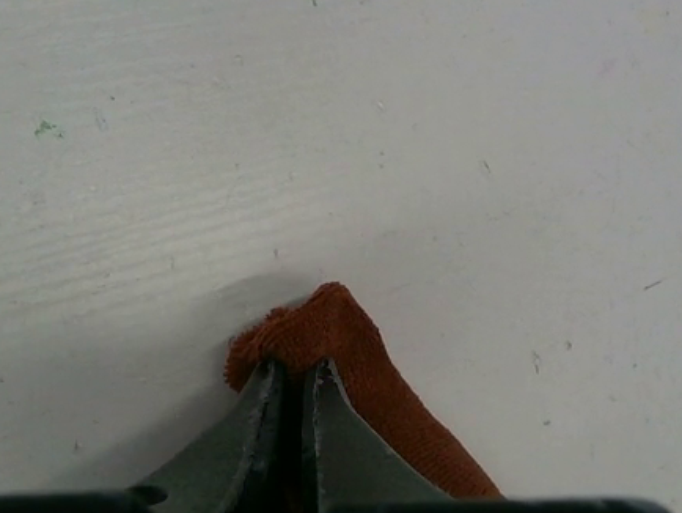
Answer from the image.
What's the 3D distance point (8, 63) to point (489, 427) in cm? It's about 16.7 cm.
distance camera point (36, 70)
Use cm. The depth is 15.1 cm.
How much distance separates the camera from point (209, 115) in cm? It's 16.7 cm away.
